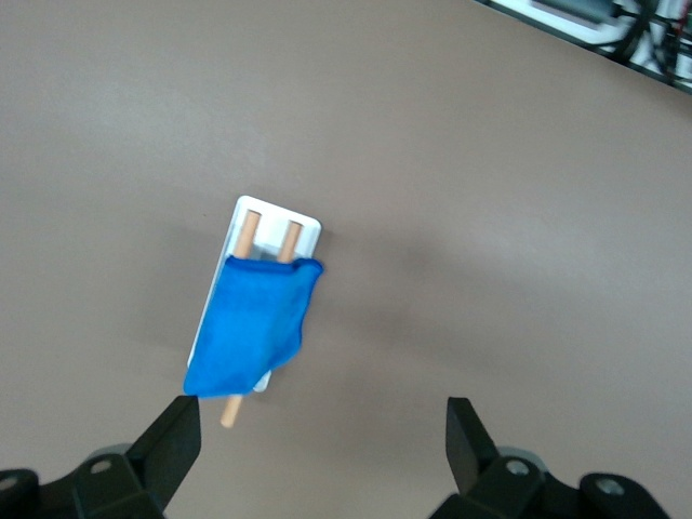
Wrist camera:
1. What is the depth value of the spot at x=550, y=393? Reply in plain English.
Its depth is about 60.7 centimetres.
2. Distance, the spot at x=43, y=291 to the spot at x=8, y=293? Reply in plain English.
The distance is about 4.2 centimetres.
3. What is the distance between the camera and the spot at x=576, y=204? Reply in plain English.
The spot at x=576, y=204 sits about 56.3 centimetres away.
